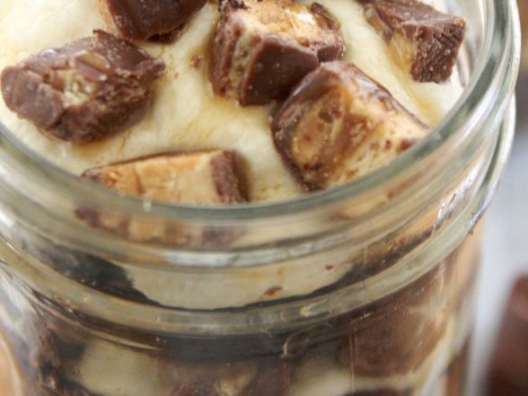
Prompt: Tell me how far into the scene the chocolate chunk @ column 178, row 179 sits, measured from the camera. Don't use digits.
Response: Twenty-six centimetres

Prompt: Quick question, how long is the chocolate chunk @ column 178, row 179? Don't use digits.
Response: Two centimetres

